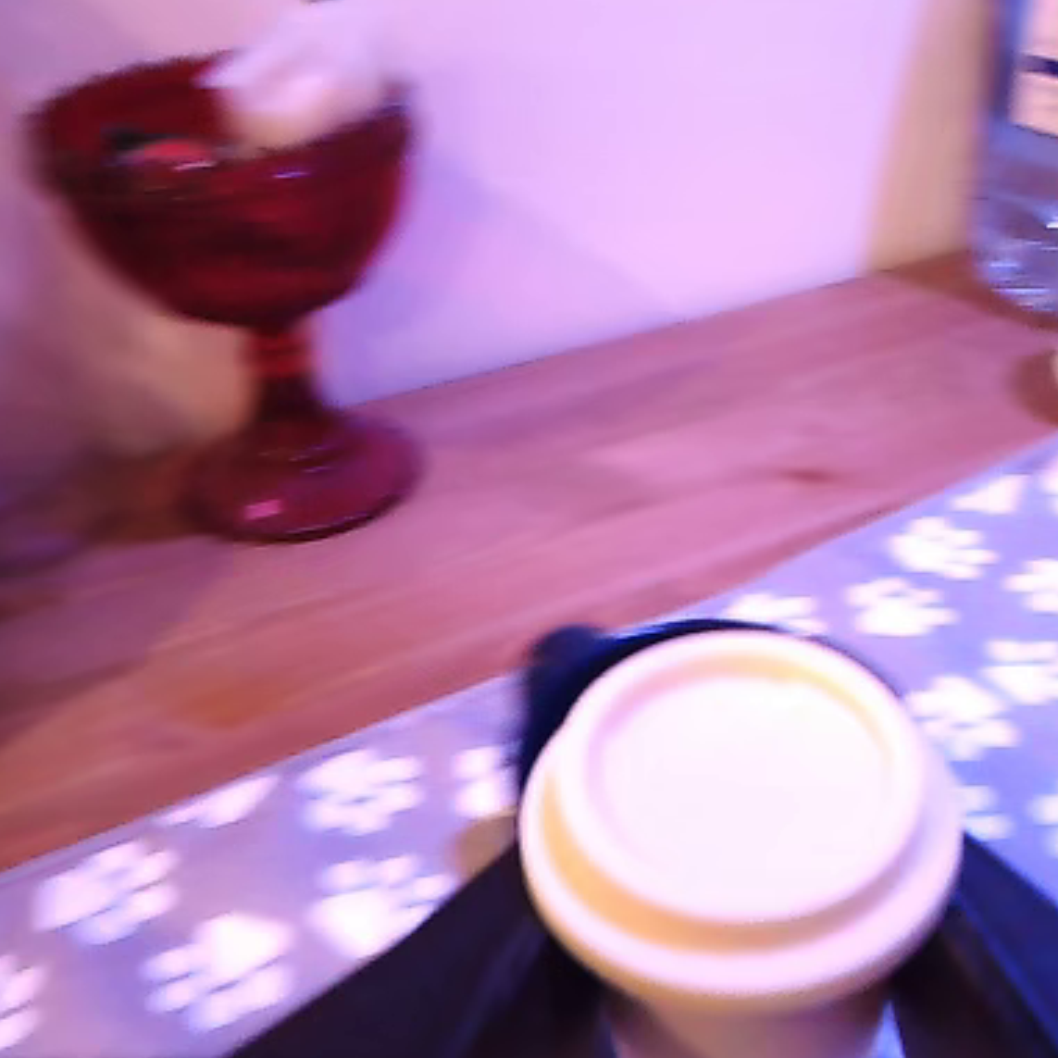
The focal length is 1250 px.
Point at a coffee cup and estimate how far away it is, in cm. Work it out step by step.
Position in the image: (742, 826)
Endpoints: (524, 801), (898, 964)
Size in pixels = sqrt((898 - 524)^2 + (964 - 801)^2) = 408 px
Physical size: about 3.3 cm
Distance from the camera = focal length * physical size / size in pixels = 1250 * 3.3 / 408 = 10.1 cm
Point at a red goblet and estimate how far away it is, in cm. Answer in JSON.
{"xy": [242, 240], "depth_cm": 41.3}
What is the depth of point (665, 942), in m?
0.093
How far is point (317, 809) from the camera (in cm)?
36.0
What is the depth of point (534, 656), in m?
0.296
